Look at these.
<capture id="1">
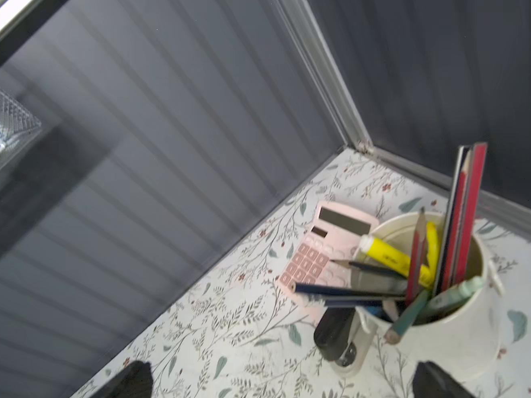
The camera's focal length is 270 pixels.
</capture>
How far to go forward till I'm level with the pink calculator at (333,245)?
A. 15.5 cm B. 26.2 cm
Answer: B
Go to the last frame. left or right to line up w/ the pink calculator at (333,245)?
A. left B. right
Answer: B
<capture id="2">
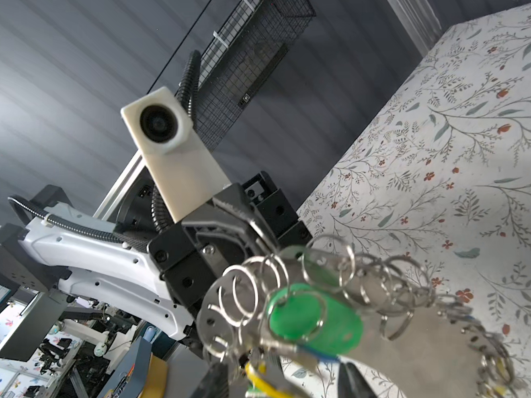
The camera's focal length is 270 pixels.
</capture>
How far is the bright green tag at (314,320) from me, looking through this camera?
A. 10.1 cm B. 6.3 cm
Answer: A
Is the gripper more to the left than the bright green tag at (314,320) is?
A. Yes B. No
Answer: A
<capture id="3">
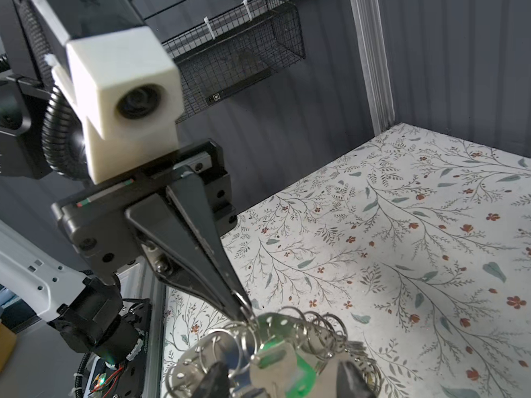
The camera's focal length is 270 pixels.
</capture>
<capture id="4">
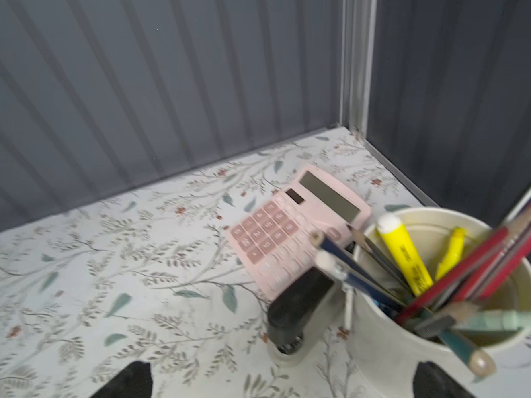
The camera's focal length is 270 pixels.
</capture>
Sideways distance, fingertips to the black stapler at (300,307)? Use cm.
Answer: Right 1.6 cm
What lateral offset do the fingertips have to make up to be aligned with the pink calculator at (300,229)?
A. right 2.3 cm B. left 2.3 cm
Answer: A
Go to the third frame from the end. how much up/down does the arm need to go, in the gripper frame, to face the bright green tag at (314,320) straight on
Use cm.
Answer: Up 1.1 cm
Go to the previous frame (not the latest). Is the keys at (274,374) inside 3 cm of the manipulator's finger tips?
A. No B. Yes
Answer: A
